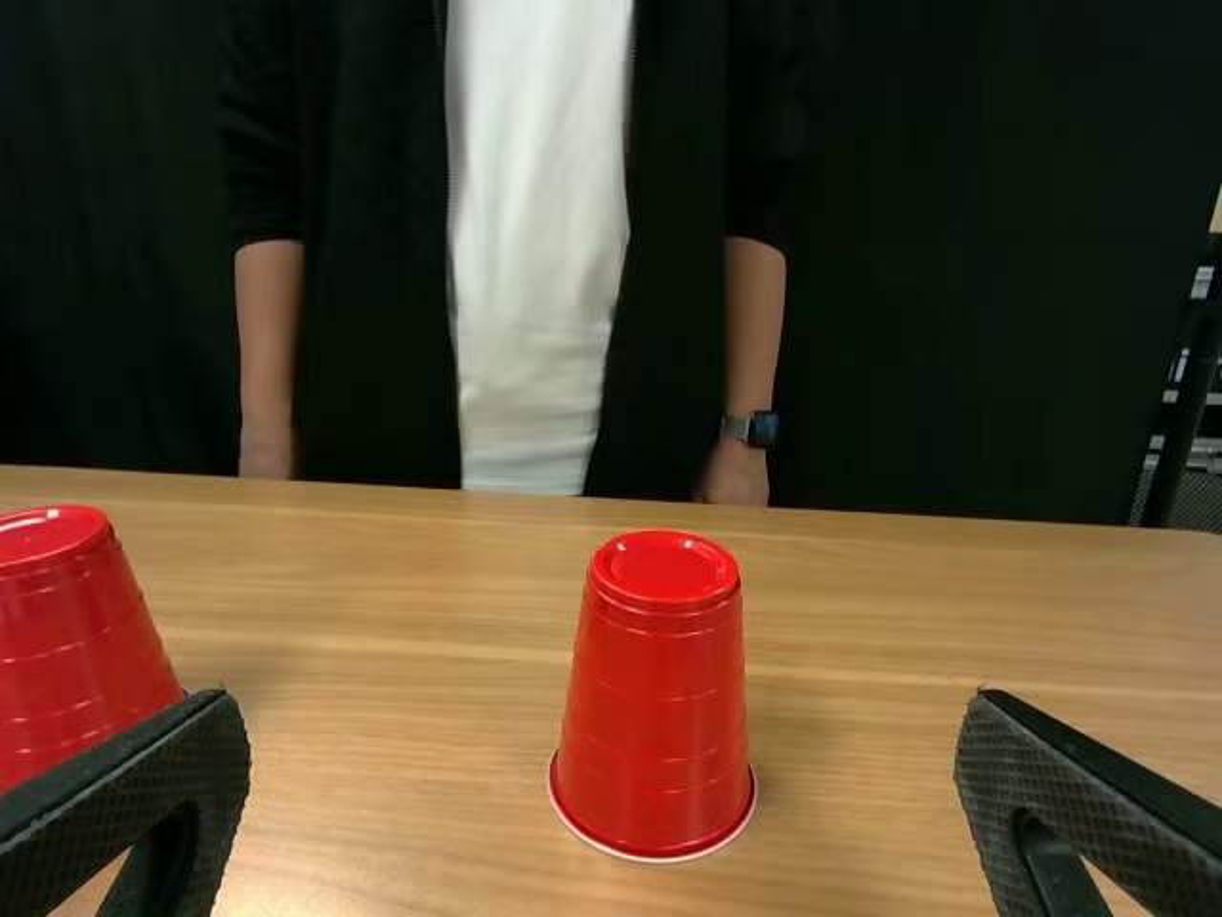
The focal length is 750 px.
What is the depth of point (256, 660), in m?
0.43
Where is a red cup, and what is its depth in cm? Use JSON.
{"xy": [652, 782], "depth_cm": 29.7}
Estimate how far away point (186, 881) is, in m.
0.08
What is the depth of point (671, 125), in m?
0.61
